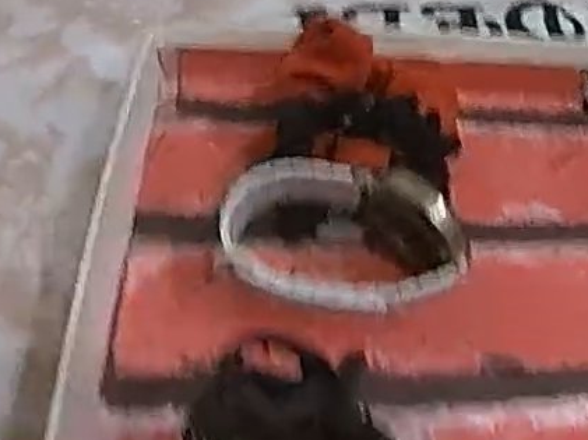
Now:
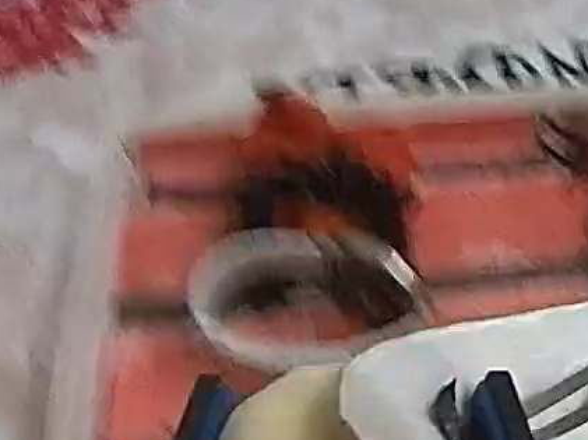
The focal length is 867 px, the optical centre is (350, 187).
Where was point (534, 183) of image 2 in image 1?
[575, 142]
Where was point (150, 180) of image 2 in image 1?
[181, 93]
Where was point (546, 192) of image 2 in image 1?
[587, 152]
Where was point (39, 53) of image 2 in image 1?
out of view
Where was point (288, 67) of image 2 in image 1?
out of view
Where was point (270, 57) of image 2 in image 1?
out of view
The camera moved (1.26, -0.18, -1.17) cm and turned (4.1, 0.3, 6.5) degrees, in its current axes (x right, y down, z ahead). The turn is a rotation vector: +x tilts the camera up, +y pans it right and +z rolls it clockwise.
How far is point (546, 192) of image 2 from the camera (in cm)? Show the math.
Same point in image 1: (587, 152)
Lens distortion: too large to triangulate
Depth ~ 38.6 cm
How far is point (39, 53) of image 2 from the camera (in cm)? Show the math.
Same point in image 1: out of view, so can't triangulate
Depth ~ 53.7 cm
